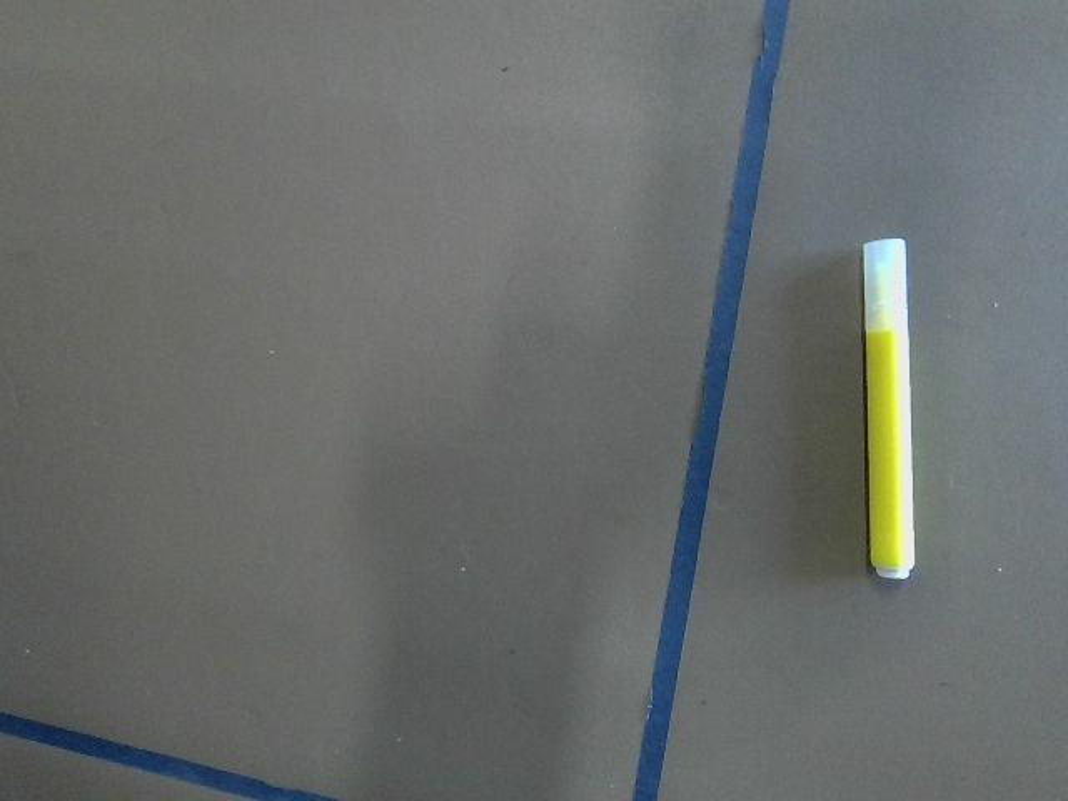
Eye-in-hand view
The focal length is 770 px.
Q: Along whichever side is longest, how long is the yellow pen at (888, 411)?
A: 133 mm
